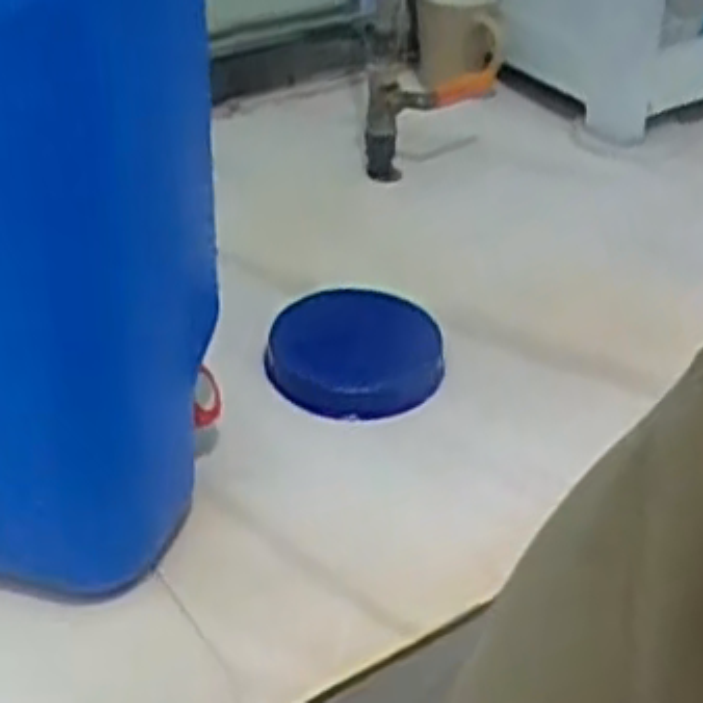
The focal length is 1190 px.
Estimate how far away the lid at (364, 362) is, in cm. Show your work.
Edges: (263, 353), (443, 353)
Physical size ≈ 12.4 cm
Size in pixels = 443 - 263 = 180 px
Depth = focal length × physical size / size in pixels = 1190 × 12.4 / 180 = 82.0 cm
